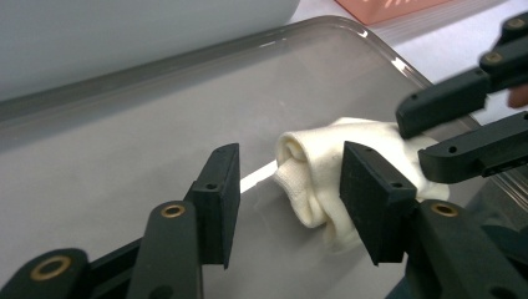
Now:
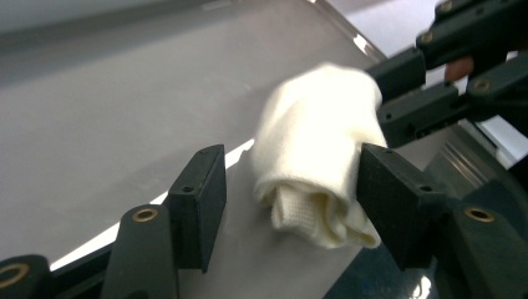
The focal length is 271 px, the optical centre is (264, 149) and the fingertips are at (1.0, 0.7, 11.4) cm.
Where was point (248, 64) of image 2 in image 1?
[299, 91]
